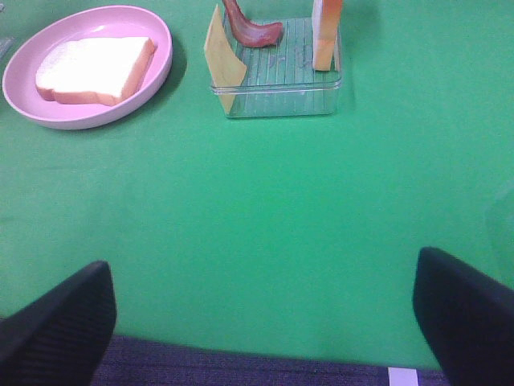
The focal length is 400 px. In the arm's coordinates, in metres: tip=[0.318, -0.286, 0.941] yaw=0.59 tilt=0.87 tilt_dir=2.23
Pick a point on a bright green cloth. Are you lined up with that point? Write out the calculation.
Bright green cloth: pixel (265, 224)
Going straight down, the gripper lands at: (273, 354)
Error right in the image ~ -0.004 m
Error up in the image ~ 0.110 m
Image right, in the arm's axes = (cos(yaw), sin(yaw)) = (cos(0.59), sin(0.59)) = (0.831, 0.556)
Image up, in the arm's axes = (-sin(yaw), cos(yaw)) = (-0.556, 0.831)
Move = error right * image right + error up * image up = -0.004 * (0.831, 0.556) + 0.110 * (-0.556, 0.831) = (-0.064, 0.089) m
Goal = tip + move = (0.318, -0.286) + (-0.064, 0.089) = (0.254, -0.197) m
Distance to move = sqrt((-0.064)**2 + 0.089**2) = 0.110 m
Lined up (within 0.02 m)? 0.110 >= 0.02, so no
